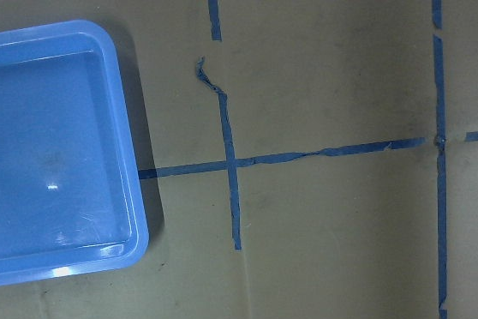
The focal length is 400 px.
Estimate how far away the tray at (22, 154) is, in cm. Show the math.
Physical size ≈ 26.3 cm
Edge pixels: (8, 31), (44, 278)
Size in the image = √((44 - 8)² + (278 - 31)²) = 250 px
Depth = focal length × physical size / size in the image = 400 × 26.3 / 250 = 42.1 cm
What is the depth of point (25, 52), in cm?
41.8
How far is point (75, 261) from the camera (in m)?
0.456
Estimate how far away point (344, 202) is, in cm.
46.1
